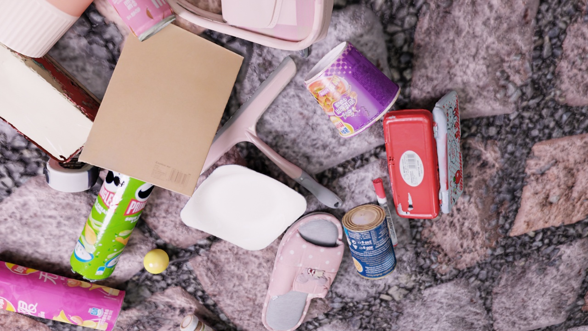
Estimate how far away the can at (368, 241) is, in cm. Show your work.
Edges: (360, 205), (378, 278)
Real size across the view ≈ 13.2 cm
Apparent size = sqrt((378 - 360)^2 + (278 - 205)^2) = 75 px
Focal length ≈ 420 px
Distance from the camera = focal length * real size / apparent size = 420 * 13.2 / 75 = 73.9 cm
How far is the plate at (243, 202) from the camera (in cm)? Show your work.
Edges: (196, 188), (289, 226)
Real size across the view ≈ 15.9 cm
Apparent size = sqrt((289 - 196)^2 + (226 - 188)^2) = 100 px
Distance from the camera = focal length * real size / apparent size = 420 * 15.9 / 100 = 66.8 cm
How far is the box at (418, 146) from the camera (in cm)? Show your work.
Edges: (420, 109), (428, 218)
Real size across the view ≈ 18.2 cm
Apparent size = sqrt((428 - 420)^2 + (218 - 109)^2) = 109 px
Distance from the camera = focal length * real size / apparent size = 420 * 18.2 / 109 = 70.1 cm
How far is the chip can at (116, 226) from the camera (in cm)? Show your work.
Edges: (132, 177), (85, 278)
Real size across the view ≈ 16.7 cm
Apparent size = sqrt((132 - 85)^2 + (278 - 177)^2) = 111 px
Distance from the camera = focal length * real size / apparent size = 420 * 16.7 / 111 = 63.2 cm
